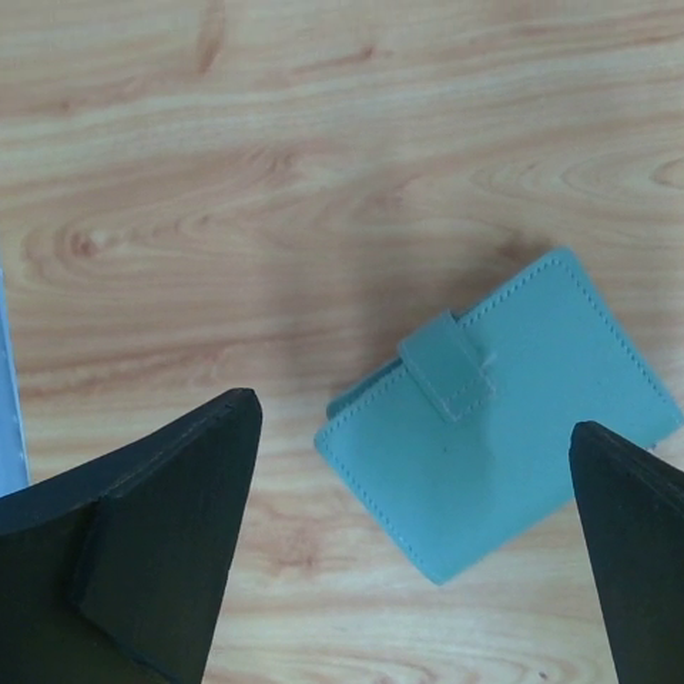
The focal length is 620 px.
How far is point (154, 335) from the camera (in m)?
0.236
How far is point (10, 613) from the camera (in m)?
0.063
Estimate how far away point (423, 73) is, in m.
0.216
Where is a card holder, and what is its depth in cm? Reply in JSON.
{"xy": [443, 435], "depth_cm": 20.4}
